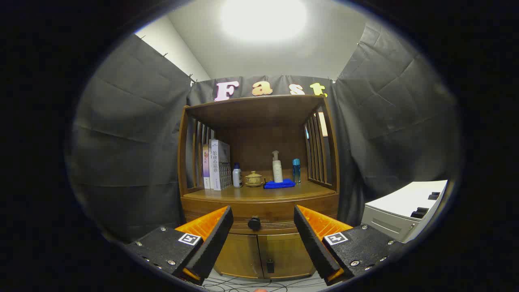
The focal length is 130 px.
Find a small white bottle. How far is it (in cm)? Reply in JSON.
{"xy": [276, 162], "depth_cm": 65.6}
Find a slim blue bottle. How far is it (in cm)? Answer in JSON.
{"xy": [296, 164], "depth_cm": 63.1}
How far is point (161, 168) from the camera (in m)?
0.78
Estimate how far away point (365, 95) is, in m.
0.85
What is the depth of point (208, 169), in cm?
56.7
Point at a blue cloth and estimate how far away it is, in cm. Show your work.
Location: (287, 183)
Endpoints: (264, 185), (294, 182)
Span in the image = √((294 − 264)² + (185 − 182)²) = 30 px
True span ≈ 13.2 cm
Depth = focal length × true span ÷ span in the image = 130 × 13.2 ÷ 30 = 57.2 cm
